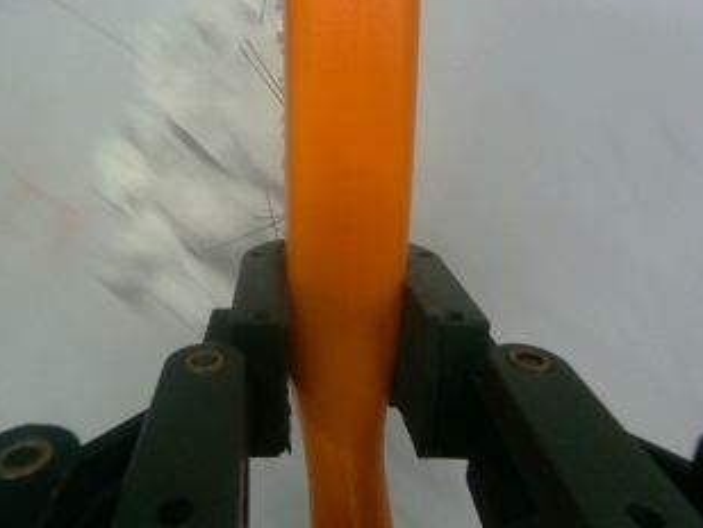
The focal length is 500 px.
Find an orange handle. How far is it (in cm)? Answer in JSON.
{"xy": [351, 19], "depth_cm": 7.9}
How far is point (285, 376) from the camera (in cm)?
7.8
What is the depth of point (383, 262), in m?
0.09
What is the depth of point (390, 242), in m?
0.09
